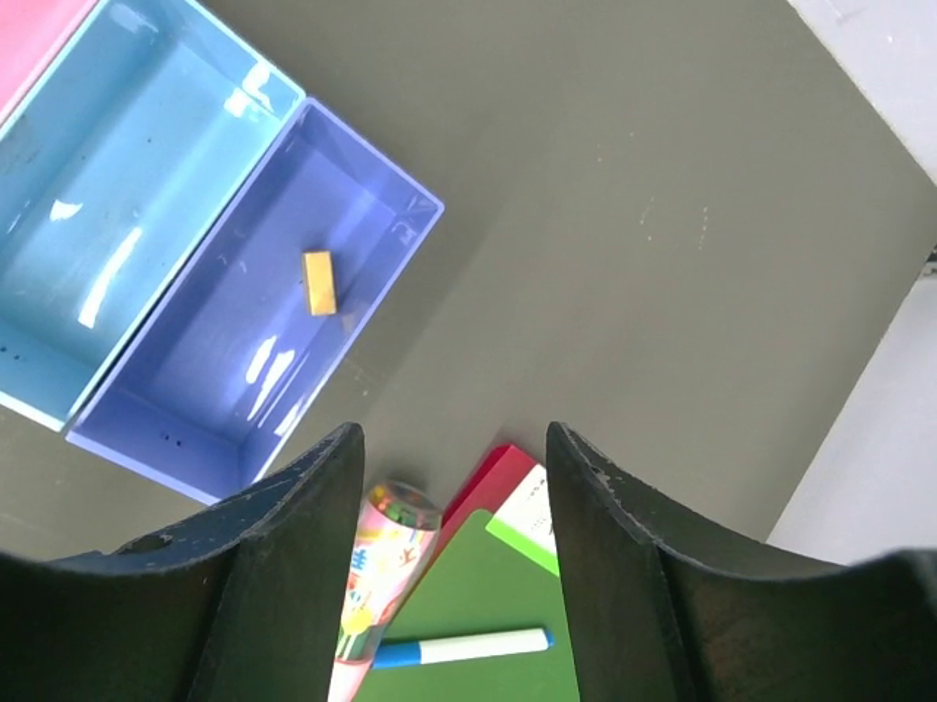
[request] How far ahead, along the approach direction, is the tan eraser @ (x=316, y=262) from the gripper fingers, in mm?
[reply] Around 143 mm to go.
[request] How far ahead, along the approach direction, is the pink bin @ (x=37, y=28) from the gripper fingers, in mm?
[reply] Around 197 mm to go.
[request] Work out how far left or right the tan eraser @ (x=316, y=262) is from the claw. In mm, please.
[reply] For the tan eraser @ (x=316, y=262): 73 mm to the left.
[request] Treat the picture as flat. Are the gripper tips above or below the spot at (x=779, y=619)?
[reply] In the picture, the gripper tips are above the spot at (x=779, y=619).
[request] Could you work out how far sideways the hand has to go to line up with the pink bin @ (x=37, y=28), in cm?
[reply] Best guess: 18.9 cm to the left.
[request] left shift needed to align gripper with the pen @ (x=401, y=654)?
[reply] yep
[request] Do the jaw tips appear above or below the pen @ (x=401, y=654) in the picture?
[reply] In the picture, the jaw tips are above the pen @ (x=401, y=654).
